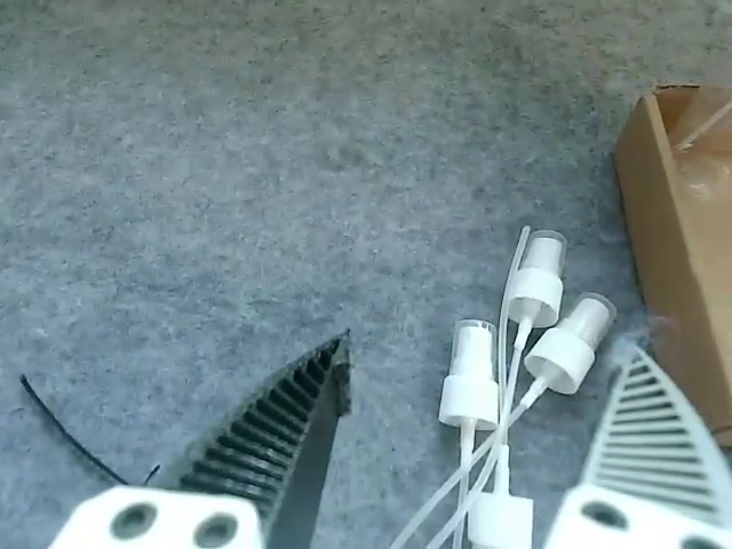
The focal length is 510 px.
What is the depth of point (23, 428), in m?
0.21
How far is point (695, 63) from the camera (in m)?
0.30
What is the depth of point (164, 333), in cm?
22.7
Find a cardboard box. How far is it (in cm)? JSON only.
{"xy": [679, 228], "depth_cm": 20.6}
